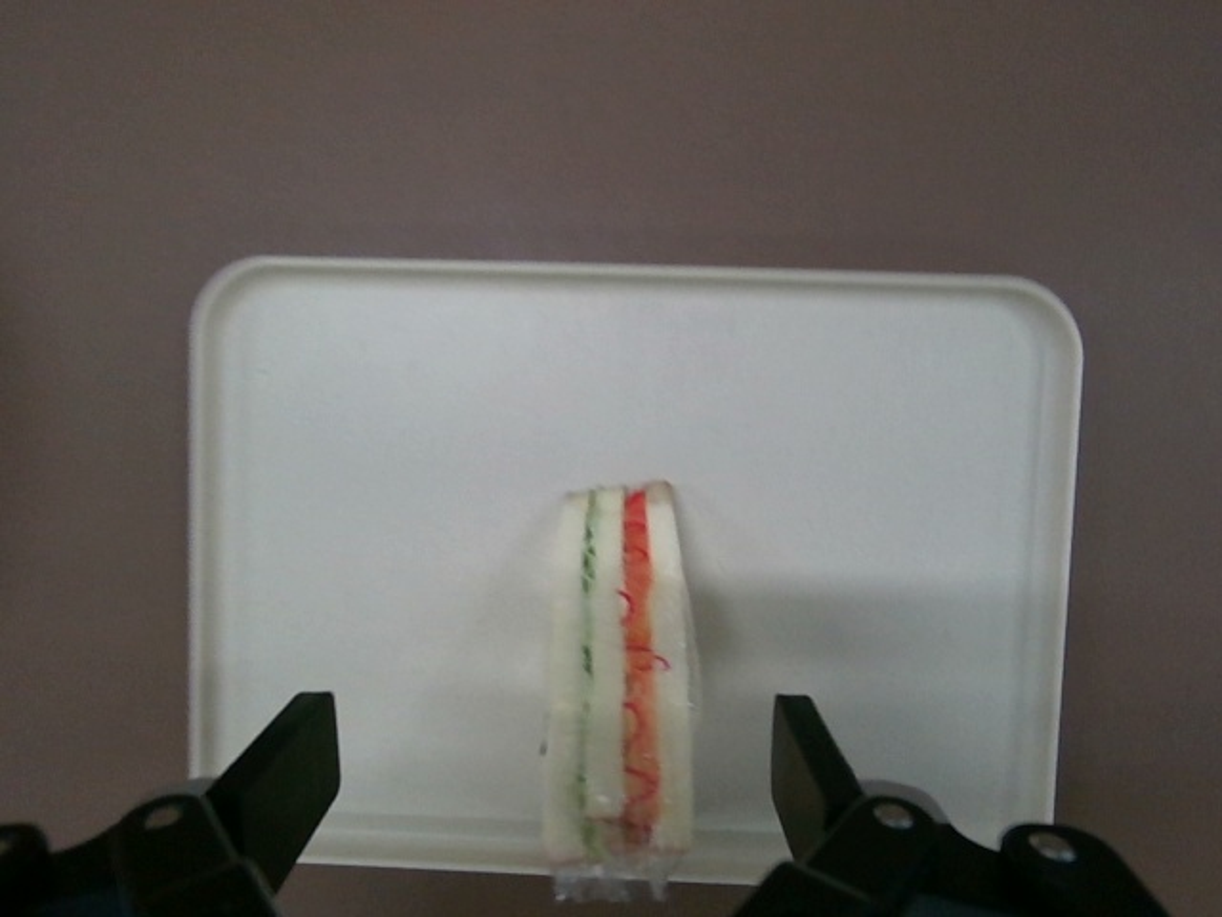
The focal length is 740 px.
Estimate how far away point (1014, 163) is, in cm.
31.2
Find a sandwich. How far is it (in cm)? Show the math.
Position in the image: (621, 677)
Endpoints: (616, 875), (624, 485)
Size in pixels = sqrt((624 - 616)^2 + (875 - 485)^2) = 390 px
True size ≈ 14.7 cm
Depth = focal length * true size / size in pixels = 740 * 14.7 / 390 = 27.9 cm
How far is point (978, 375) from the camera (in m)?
0.315
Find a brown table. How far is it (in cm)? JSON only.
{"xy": [611, 115], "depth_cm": 31.6}
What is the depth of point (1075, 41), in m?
0.309
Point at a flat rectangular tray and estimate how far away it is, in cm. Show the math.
Position in the image: (384, 480)
Endpoints: (189, 562), (1067, 585)
Size in pixels = sqrt((1067 - 189)^2 + (585 - 562)^2) = 878 px
True size ≈ 38.4 cm
Depth = focal length * true size / size in pixels = 740 * 38.4 / 878 = 32.4 cm
